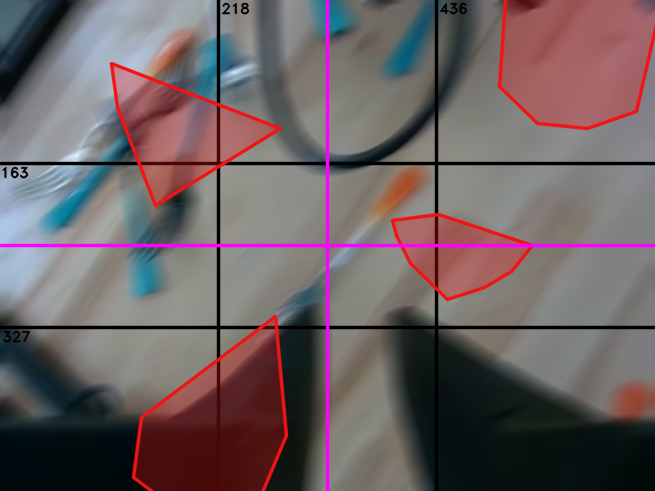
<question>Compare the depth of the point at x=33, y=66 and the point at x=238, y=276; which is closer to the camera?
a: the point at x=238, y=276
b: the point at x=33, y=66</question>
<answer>a: the point at x=238, y=276</answer>
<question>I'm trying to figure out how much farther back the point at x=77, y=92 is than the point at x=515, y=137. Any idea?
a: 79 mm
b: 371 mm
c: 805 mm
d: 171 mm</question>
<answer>a: 79 mm</answer>
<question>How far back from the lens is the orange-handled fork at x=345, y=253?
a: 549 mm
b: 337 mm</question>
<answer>b: 337 mm</answer>
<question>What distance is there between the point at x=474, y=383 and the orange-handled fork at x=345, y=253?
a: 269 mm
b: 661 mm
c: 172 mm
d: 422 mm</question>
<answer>a: 269 mm</answer>
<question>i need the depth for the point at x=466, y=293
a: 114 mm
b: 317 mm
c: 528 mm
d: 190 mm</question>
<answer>b: 317 mm</answer>
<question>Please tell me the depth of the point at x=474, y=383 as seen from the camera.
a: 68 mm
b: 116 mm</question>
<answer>a: 68 mm</answer>
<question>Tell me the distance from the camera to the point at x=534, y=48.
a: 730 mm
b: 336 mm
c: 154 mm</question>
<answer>b: 336 mm</answer>
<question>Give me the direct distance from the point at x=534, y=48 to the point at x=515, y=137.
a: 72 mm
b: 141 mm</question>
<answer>a: 72 mm</answer>
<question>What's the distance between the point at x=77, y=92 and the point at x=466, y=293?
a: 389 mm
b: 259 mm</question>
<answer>a: 389 mm</answer>
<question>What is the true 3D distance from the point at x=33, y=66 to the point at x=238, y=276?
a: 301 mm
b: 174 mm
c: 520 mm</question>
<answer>a: 301 mm</answer>
